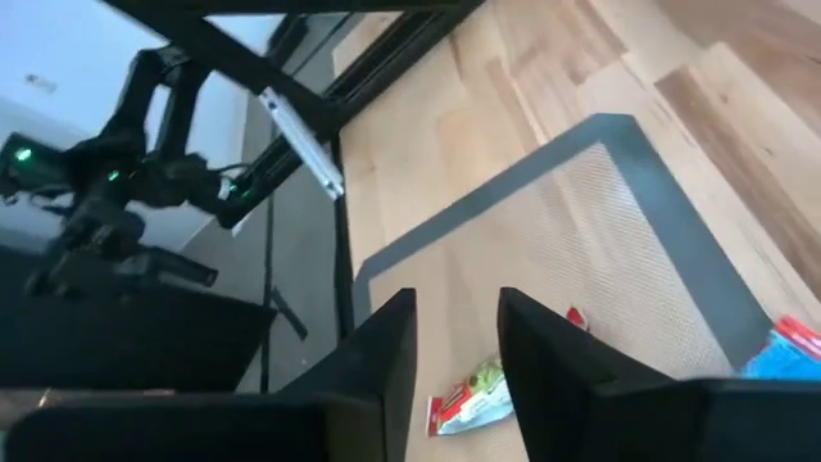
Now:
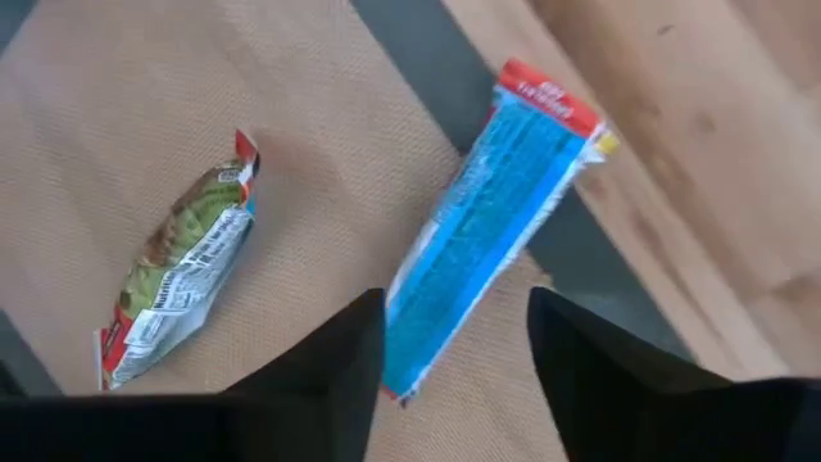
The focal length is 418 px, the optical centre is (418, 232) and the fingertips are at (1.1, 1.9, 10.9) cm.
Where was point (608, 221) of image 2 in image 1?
out of view
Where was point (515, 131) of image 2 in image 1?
[784, 362]
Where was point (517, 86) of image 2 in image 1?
[791, 336]
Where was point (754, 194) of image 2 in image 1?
out of view
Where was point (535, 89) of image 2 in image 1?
[806, 340]
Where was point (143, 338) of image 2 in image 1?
[470, 409]
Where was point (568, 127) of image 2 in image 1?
out of view
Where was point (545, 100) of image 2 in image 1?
[814, 349]
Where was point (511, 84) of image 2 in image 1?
[786, 333]
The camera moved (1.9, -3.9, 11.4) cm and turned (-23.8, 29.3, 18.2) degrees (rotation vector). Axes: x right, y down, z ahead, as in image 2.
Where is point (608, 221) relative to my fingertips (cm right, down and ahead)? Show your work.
In image 1: out of view, so can't triangulate
Estimated depth ~ 14.0 cm
Right of the camera = (x - centre x) * depth / focal length = (608 - 418) * 14.0 / 418 = 6.4 cm
Down from the camera = (y - centre y) * depth / focal length = (221 - 232) * 14.0 / 418 = -0.4 cm
Offset = (right, down, depth) - fingertips = (6.4, -0.4, 14.0) - (1.1, 1.9, 10.9) = (5.3, -2.3, 3.1) cm
If I closed now, would that point be between the fingertips? no
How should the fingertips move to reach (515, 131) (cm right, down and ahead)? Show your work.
In image 1: (784, 362)
Lens distortion: small
Without the rotation = (784, 362) rotated by (23.8, -29.3, -18.2) degrees = (500, 111)
Disparity in y = 111 - 131 = -20 px
Pixels from centre = 111 - 232 = -121 px
Depth = (focal length * move down - pixels from centre * move ahead) / disparity = (418 * (-3.9) - (-121) * 11.4) / (-20) = (-1630.2 - (-1379.4)) / (-20) = -250.8 / (-20) = 12.5 cm
Right of the camera = (x - centre x) * depth / focal length = (515 - 418) * 12.5 / 418 = 2.9 cm
Down from the camera = (y - centre y) * depth / focal length = (131 - 232) * 12.5 / 418 = -3.0 cm
Offset = (right, down, depth) - fingertips = (2.9, -3.0, 12.5) - (1.1, 1.9, 10.9) = (1.8, -4.9, 1.6) cm
If I closed now, would that point be between the fingertips? no
